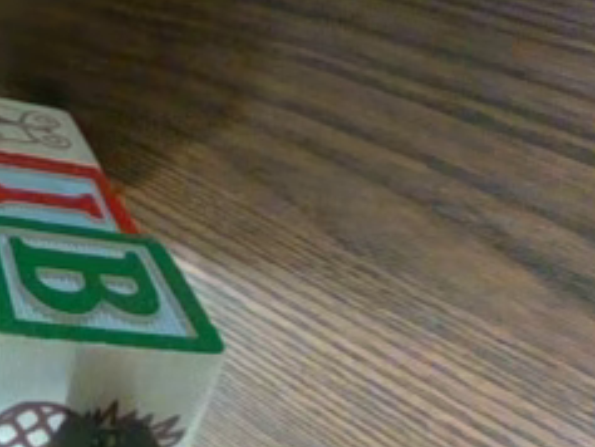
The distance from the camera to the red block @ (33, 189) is 128 mm.
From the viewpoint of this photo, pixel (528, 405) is 144 mm away.
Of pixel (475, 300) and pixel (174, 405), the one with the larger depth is pixel (475, 300).
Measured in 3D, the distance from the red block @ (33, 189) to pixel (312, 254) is 53 mm.
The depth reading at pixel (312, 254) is 154 mm.
